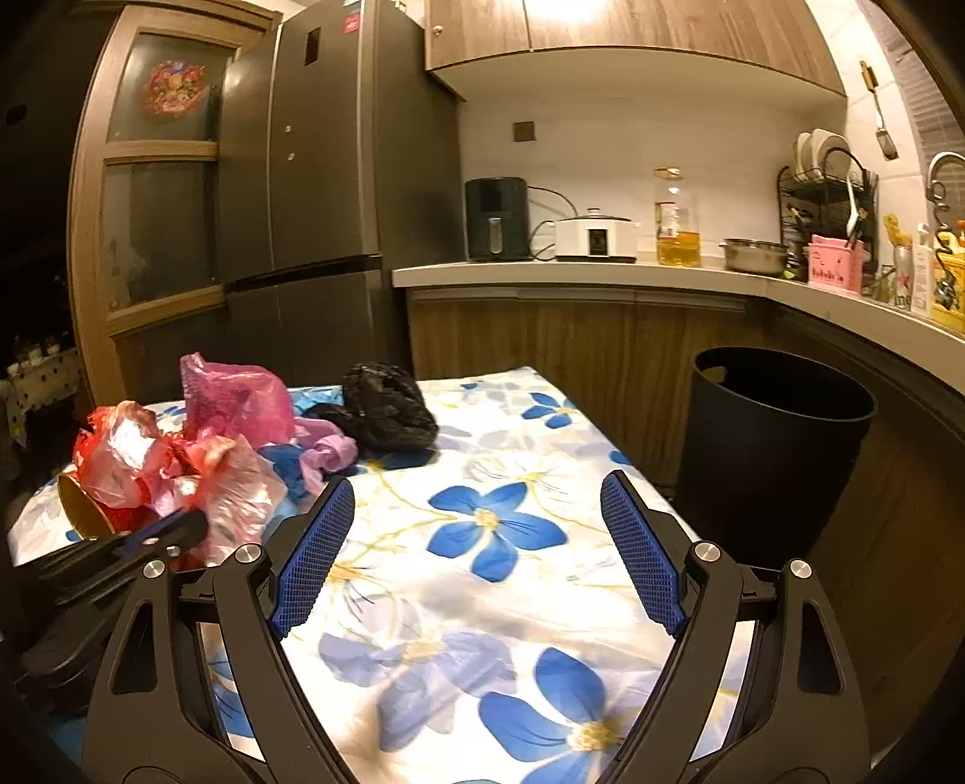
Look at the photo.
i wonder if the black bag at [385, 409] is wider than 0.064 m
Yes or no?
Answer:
Yes
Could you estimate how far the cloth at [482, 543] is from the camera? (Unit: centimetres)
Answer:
22.8
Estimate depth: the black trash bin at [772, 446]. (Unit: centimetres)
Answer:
22.2
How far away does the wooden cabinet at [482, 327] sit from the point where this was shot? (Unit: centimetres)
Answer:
96.9
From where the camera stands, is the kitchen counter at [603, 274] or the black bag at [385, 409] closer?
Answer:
black bag
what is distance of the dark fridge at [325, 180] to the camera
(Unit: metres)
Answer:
0.817
